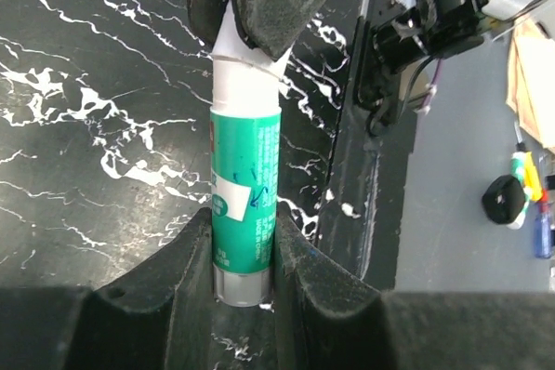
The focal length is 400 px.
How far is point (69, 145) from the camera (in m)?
0.293
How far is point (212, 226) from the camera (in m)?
0.124
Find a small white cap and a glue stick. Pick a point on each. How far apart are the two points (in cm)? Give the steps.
Small white cap: at (241, 288), depth ≈ 12.1 cm
Glue stick: at (246, 74), depth ≈ 10.3 cm
Difference across the image ≈ 6.0 cm
Depth difference = 12.1 - 10.3 = 1.8 cm
Total distance = sqrt(difference across the image^2 + depth difference^2) = sqrt(6.0^2 + 1.8^2) = 6.3 cm
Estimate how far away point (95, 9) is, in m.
0.327
